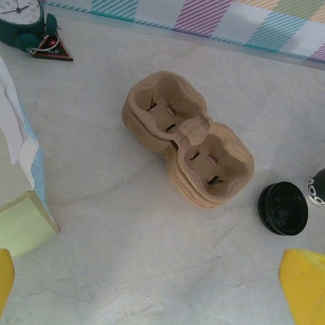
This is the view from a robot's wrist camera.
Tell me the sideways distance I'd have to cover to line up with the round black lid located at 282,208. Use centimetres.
24.0 right
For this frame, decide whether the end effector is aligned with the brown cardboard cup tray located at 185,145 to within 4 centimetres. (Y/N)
N
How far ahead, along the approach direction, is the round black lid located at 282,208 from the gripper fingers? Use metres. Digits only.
0.310
